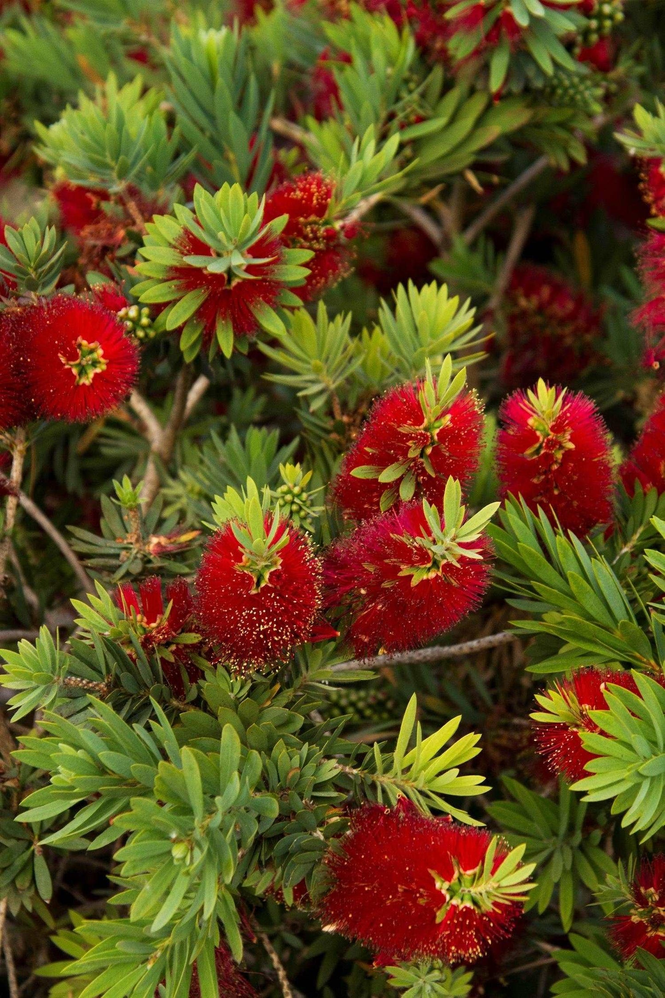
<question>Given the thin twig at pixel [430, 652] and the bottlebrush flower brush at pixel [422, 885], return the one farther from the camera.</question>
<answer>My answer is the thin twig.</answer>
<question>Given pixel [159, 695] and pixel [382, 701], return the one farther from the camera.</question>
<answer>My answer is pixel [382, 701].</answer>
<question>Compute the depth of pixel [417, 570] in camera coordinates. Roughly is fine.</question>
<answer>Close to 47 cm.</answer>
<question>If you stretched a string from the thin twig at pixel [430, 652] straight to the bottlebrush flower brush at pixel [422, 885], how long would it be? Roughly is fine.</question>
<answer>Around 12 cm, point to point.</answer>
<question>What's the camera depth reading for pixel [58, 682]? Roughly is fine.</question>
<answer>Around 50 cm.</answer>
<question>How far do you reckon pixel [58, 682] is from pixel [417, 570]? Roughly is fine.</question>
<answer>That's roughly 13 cm.</answer>
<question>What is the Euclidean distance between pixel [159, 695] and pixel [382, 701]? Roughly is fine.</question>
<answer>It comes to 19 cm.</answer>
